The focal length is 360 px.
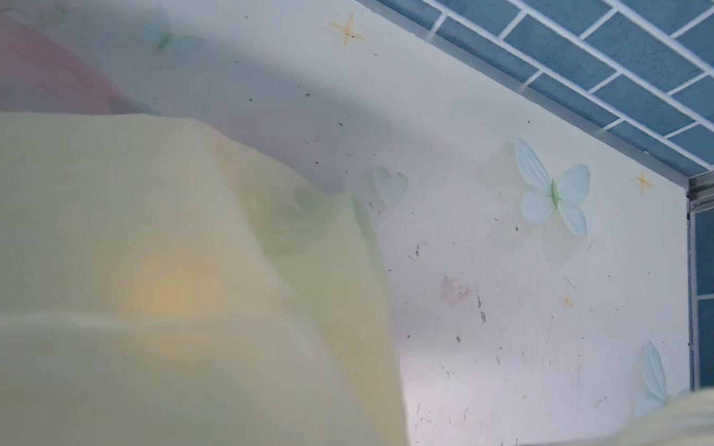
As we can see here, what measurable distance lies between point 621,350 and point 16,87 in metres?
0.545

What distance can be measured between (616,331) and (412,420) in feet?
0.820

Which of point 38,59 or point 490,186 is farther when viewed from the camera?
point 490,186

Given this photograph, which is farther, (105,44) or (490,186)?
(490,186)

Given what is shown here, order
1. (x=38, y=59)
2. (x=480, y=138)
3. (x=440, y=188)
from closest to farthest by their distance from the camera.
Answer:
(x=38, y=59), (x=440, y=188), (x=480, y=138)

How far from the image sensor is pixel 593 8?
34.8 centimetres

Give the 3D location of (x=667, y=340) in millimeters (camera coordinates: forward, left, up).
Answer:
(387, -345, -123)

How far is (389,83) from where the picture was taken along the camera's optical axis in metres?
0.346

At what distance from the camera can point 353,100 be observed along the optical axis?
0.327m

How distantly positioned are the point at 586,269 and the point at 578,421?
142 millimetres

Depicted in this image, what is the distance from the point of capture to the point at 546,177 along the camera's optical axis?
1.262 ft

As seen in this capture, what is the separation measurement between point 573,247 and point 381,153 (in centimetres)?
22.4

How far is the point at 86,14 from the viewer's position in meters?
0.270

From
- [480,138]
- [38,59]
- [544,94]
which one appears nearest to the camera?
[38,59]

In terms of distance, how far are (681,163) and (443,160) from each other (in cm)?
38.1

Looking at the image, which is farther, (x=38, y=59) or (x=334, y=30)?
(x=334, y=30)

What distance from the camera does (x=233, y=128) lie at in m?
0.283

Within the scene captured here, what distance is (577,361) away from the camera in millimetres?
336

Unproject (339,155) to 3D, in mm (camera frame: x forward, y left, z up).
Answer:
(308, 14, 51)

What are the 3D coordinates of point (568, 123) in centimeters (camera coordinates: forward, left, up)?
(41.8, -23.9, 10.3)

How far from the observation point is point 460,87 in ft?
1.229

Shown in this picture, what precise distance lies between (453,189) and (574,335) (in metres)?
0.181

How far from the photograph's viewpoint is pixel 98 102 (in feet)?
0.837
